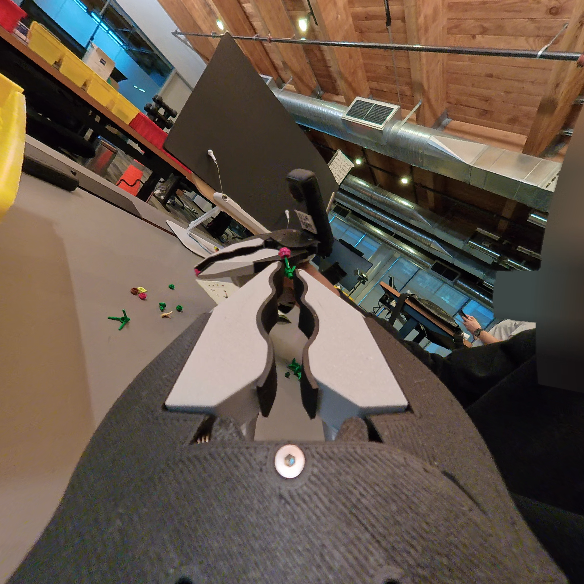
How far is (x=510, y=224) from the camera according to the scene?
3726 millimetres

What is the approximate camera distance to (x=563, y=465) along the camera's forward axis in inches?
9.66

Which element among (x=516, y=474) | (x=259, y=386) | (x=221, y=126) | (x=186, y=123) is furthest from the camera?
(x=221, y=126)

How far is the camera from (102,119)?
4.664 ft

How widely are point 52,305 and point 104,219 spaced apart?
25.6 cm

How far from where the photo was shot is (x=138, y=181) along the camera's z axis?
8.606ft

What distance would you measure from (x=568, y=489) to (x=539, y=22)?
339.3 cm

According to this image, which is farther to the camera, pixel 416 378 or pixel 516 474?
pixel 516 474

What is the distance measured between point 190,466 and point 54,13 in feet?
23.430

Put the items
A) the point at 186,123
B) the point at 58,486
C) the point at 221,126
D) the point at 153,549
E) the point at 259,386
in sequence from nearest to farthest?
1. the point at 153,549
2. the point at 259,386
3. the point at 58,486
4. the point at 186,123
5. the point at 221,126

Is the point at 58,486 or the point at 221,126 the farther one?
the point at 221,126

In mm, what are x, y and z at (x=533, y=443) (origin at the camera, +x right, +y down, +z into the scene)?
(267, 167, 272)

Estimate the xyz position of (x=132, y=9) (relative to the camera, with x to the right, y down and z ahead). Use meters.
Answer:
(-2.952, -5.227, 4.607)

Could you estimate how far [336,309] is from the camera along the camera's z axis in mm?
98

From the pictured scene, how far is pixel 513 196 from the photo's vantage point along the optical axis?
2.462 m

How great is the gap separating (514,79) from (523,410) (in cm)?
360.0

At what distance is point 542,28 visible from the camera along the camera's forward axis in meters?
1.985

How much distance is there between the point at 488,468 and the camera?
53 millimetres

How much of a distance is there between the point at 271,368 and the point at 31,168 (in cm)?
46.8

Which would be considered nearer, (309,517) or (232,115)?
(309,517)

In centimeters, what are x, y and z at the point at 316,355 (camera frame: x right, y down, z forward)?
(0.8, 2.0, 7.8)

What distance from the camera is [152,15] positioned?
15.736 ft

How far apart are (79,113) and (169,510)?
199.6 cm
